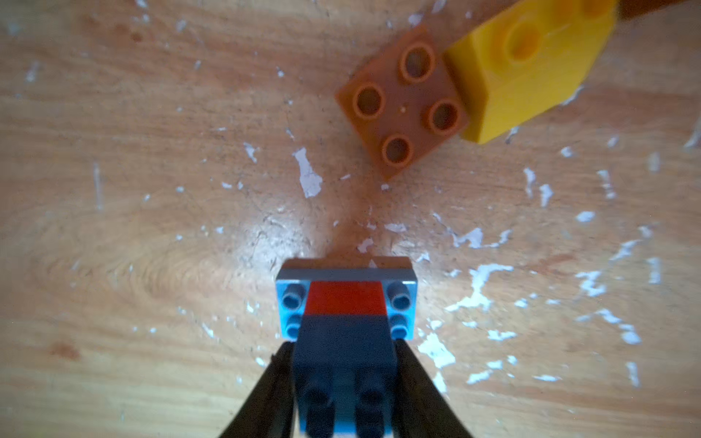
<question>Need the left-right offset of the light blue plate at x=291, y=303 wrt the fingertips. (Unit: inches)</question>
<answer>Roughly 0.9 inches left.</answer>
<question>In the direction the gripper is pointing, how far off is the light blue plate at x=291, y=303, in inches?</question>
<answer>About 0.7 inches.</answer>
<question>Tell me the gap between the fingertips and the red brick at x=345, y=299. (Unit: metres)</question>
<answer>Distance is 0.019 metres.</answer>
